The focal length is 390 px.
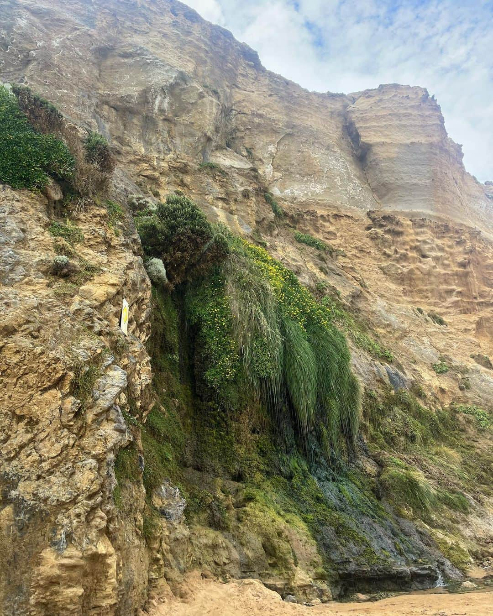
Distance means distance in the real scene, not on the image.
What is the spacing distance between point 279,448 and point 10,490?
5643mm

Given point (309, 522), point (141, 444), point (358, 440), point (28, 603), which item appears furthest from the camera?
point (358, 440)

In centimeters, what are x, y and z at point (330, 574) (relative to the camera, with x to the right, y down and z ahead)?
(138, 437, 636)

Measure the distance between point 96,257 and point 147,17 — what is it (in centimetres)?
2879

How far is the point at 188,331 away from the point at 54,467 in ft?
17.5

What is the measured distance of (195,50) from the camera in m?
27.1

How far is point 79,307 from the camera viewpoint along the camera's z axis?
223 inches

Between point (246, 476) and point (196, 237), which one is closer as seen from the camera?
point (246, 476)

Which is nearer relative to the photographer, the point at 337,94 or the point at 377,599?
the point at 377,599

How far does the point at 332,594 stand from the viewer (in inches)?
238

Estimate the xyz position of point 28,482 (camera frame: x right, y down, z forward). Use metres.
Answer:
(-2.17, 1.73, 3.84)

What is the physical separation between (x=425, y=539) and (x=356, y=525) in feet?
6.57

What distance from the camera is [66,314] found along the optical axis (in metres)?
5.36

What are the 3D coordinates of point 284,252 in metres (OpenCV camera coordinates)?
(1.63, -2.40, 16.80)

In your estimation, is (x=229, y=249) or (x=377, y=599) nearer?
(x=377, y=599)

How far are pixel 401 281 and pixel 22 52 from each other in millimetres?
21641

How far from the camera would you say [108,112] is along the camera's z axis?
18.2 meters

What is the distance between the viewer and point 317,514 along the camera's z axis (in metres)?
7.36

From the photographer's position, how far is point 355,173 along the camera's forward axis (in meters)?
27.8

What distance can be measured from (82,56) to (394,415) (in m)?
22.4

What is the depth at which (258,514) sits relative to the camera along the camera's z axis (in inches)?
261

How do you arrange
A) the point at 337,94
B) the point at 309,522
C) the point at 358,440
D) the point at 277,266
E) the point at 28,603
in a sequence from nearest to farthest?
1. the point at 28,603
2. the point at 309,522
3. the point at 358,440
4. the point at 277,266
5. the point at 337,94

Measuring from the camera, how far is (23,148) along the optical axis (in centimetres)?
736
